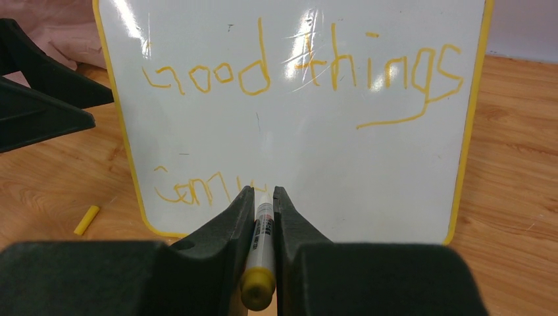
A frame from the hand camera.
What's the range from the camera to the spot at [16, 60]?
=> 28.7 centimeters
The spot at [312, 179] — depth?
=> 28.7 centimeters
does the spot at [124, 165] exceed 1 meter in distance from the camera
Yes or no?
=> no
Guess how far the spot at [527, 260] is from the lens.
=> 29.9 centimeters
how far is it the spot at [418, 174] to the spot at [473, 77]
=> 9.5 centimeters
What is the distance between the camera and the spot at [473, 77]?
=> 23.2 centimeters
